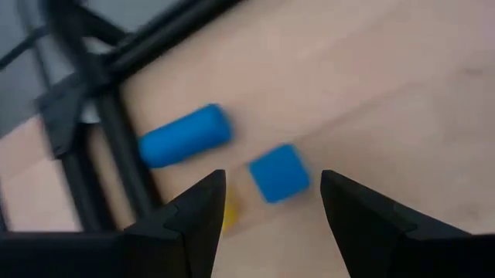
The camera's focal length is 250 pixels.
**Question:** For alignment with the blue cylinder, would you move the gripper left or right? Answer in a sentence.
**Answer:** Relative to the end effector, the blue cylinder falls on the left.

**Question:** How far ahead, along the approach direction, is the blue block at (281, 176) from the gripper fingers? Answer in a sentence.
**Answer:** Looking down the gripper's axis, the fingertips are behind the blue block at (281, 176) by 37 millimeters.

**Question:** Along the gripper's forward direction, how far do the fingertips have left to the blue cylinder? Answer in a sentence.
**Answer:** The approach depth from the fingertips to the blue cylinder is about 66 millimeters.

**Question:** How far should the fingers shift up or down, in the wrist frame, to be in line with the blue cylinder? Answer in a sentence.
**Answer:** In the end effector frame, the vertical misalignment between the approach axis and the blue cylinder is 4 millimeters up.

